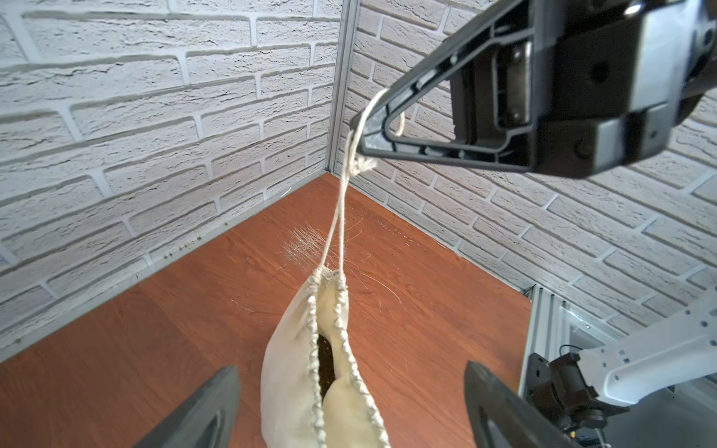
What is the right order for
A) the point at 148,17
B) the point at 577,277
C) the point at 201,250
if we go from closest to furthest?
the point at 148,17
the point at 201,250
the point at 577,277

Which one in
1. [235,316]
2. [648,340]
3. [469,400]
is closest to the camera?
[469,400]

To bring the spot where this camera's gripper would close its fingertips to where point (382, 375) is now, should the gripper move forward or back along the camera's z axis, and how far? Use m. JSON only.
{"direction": "forward", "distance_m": 0.370}

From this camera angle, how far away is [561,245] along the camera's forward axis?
1.987 feet

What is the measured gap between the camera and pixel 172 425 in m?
0.065

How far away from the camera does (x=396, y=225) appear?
74.4 centimetres

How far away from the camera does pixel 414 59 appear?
1.983ft

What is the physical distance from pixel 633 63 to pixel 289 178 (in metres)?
0.748

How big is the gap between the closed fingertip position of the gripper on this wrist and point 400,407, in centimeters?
42.4

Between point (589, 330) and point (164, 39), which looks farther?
point (589, 330)

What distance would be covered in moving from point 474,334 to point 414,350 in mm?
155

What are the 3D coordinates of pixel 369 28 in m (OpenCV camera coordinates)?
(0.040, -0.477, 0.632)

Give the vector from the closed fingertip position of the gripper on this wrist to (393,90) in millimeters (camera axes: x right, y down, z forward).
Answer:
(17, -106, 10)

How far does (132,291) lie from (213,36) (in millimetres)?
458

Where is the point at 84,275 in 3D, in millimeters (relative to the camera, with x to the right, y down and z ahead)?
(-474, 72, 444)

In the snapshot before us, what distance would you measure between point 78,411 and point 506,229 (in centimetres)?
88.6

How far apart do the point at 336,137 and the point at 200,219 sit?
466 mm

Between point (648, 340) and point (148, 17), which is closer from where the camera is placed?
point (648, 340)

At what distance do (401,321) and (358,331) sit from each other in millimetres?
98

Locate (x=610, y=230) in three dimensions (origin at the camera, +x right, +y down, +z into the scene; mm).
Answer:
(552, -1, 538)

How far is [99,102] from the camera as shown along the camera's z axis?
13.82 inches

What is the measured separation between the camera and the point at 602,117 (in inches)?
3.78

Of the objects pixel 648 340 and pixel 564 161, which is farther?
pixel 648 340

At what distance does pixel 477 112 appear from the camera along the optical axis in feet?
0.389

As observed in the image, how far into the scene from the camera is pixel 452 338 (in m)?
0.542

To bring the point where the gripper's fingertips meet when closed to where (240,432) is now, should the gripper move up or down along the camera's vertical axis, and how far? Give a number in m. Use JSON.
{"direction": "down", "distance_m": 0.231}

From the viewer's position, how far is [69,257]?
412mm
